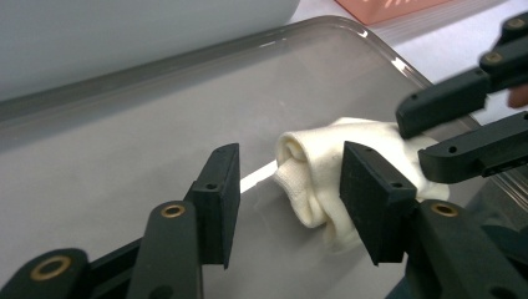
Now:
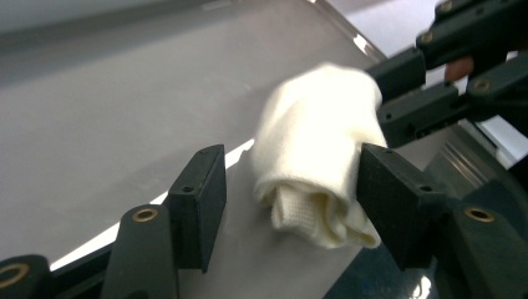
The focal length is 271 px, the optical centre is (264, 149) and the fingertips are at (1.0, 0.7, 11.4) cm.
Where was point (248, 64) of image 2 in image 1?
[299, 91]
